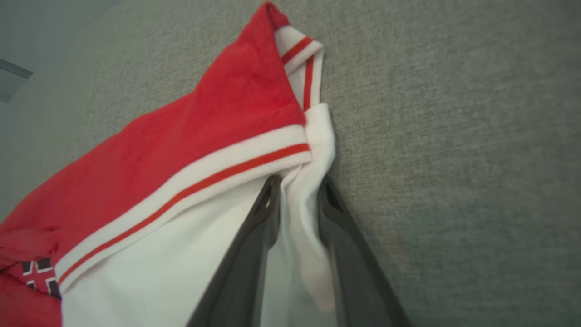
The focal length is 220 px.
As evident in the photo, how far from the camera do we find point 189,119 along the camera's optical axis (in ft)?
0.350

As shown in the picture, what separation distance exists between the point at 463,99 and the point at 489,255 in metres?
0.052

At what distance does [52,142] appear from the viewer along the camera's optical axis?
0.665ft

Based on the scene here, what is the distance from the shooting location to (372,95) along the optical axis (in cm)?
9.1

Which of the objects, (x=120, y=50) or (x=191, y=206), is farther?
(x=120, y=50)

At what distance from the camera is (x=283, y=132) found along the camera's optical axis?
0.090 m

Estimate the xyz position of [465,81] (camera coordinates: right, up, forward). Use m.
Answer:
(0.064, 0.029, 0.079)

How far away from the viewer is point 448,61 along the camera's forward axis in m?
0.082

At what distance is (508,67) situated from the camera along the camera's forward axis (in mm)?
74

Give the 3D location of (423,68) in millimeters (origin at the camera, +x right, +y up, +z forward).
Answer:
(52, 36, 85)

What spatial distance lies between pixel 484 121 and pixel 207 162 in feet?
0.346

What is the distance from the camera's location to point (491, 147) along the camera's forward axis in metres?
0.072

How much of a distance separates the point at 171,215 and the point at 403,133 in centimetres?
10.5

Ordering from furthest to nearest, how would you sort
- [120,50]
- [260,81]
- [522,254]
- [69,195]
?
1. [120,50]
2. [69,195]
3. [260,81]
4. [522,254]

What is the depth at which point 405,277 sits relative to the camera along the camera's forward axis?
0.075m

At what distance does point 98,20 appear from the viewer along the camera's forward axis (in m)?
0.241

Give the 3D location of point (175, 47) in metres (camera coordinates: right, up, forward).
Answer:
(-0.078, 0.079, 0.151)

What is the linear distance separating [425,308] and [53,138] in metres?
0.311

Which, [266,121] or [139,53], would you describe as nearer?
[266,121]

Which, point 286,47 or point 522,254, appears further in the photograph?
point 286,47

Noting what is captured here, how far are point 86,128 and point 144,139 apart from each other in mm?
104

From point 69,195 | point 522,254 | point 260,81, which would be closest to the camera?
point 522,254
